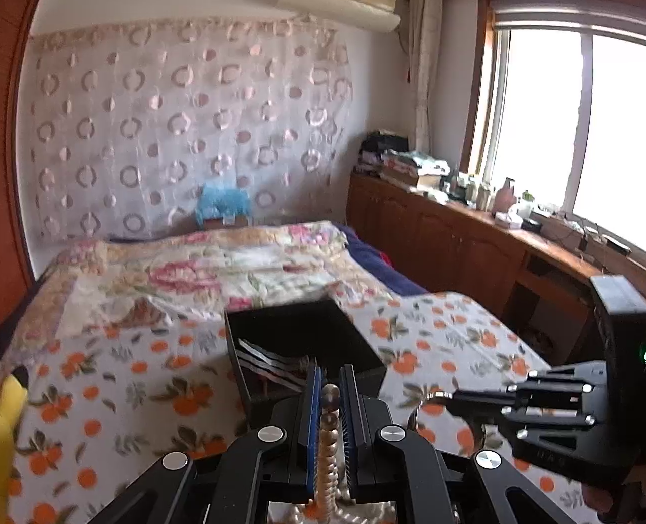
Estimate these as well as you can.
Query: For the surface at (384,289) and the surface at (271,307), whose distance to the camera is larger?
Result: the surface at (384,289)
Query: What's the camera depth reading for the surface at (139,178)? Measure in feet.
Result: approx. 5.6 ft
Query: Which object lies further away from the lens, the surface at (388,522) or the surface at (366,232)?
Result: the surface at (366,232)
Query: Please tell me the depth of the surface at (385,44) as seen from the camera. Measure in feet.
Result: approx. 6.5 ft
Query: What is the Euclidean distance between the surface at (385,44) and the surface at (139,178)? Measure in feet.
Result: approx. 6.8 ft
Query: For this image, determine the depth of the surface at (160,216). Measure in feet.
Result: approx. 6.2 ft
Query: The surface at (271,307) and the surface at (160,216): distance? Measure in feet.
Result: approx. 6.2 ft
